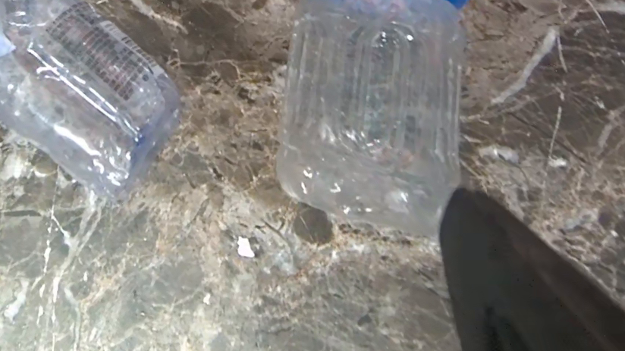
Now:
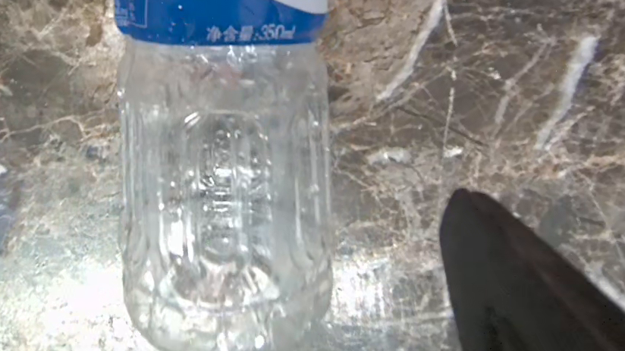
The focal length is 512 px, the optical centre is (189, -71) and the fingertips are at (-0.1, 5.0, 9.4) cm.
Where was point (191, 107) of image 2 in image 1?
[367, 22]
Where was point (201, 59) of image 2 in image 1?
out of view
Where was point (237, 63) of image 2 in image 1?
out of view
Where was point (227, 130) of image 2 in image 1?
[393, 45]
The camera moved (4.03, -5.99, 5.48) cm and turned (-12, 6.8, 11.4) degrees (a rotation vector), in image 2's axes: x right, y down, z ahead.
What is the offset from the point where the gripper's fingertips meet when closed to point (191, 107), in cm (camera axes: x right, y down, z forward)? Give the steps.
Same point in image 1: (367, 22)
Lens distortion: small
Corrected for the turn = (367, 22) rotated by (12, -6.8, -11.4) degrees = (304, -116)
Parallax in y = -116 - 107 = -223 px
Pixels from centre = -116 - (-71) = -45 px
Depth = (focal length · move down - pixels from centre · move ahead) / parallax = (512 · (-5.99) - (-45) · 5.48) / (-223) = (-3066.88 - (-246.6)) / (-223) = -2820.28 / (-223) = 12.6 cm
Right of the camera ≈ 0.0 cm
Down from the camera ≈ 4.1 cm
From the fingertips = (right, down, depth) - fingertips = (0.0, 4.1, 12.6) - (-0.1, 5.0, 9.4) = (0.1, -0.9, 3.2) cm
Would the fingertips close on that exact spot? no
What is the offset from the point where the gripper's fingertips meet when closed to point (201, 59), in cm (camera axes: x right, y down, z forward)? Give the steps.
Same point in image 1: out of view, so can't triangulate
Depth ≈ 12.8 cm
Right of the camera ≈ 0.3 cm
Down from the camera ≈ 3.0 cm
From the fingertips = (right, down, depth) - fingertips = (0.3, 3.0, 12.8) - (-0.1, 5.0, 9.4) = (0.4, -2.0, 3.4) cm
Would the fingertips close on that exact spot? no
